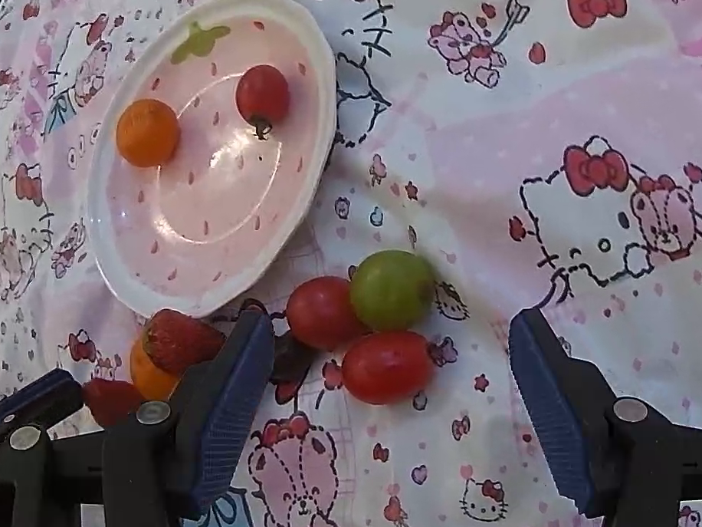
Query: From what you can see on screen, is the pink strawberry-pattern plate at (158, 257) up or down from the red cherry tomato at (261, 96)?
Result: down
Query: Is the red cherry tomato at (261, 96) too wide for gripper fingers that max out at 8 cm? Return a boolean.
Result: false
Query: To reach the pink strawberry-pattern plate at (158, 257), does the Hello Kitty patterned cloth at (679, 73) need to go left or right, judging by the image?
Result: left
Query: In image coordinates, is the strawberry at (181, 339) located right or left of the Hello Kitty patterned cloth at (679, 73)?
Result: left
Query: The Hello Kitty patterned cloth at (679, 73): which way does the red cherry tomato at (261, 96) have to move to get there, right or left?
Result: right
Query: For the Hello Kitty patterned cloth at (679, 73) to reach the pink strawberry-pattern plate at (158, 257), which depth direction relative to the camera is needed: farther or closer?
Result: farther
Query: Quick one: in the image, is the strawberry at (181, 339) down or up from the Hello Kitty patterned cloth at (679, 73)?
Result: down
